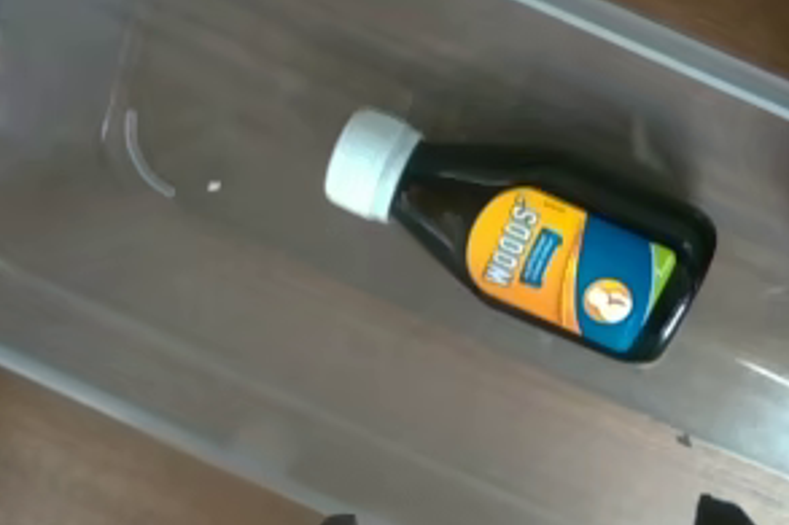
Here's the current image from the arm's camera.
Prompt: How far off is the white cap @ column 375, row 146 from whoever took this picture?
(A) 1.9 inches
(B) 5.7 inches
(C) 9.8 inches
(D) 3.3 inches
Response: C

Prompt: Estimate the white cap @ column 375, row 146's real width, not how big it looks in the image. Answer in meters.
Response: 0.020 meters

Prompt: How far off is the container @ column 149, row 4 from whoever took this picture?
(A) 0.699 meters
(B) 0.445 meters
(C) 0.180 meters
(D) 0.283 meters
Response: D

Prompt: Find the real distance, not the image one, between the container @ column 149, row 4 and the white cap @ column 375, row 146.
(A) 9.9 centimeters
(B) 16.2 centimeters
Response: A

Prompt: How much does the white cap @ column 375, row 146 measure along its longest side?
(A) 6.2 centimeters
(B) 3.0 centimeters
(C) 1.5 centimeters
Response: B

